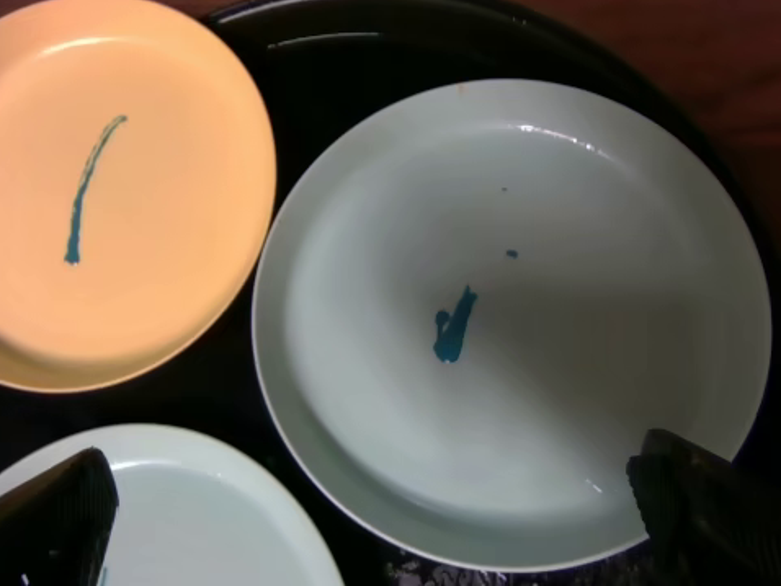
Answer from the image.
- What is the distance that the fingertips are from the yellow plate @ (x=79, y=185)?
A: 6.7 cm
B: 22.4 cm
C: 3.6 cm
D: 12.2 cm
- B: 22.4 cm
